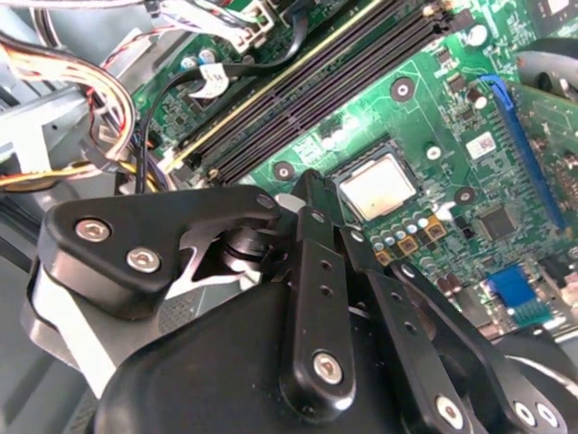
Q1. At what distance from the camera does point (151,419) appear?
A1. about 5.0 cm

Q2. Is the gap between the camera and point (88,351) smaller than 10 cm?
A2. yes

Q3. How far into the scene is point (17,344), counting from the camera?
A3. about 19.0 cm

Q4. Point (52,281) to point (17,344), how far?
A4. about 16.4 cm

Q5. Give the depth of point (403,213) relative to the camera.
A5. about 21.6 cm

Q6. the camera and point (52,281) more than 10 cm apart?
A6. no

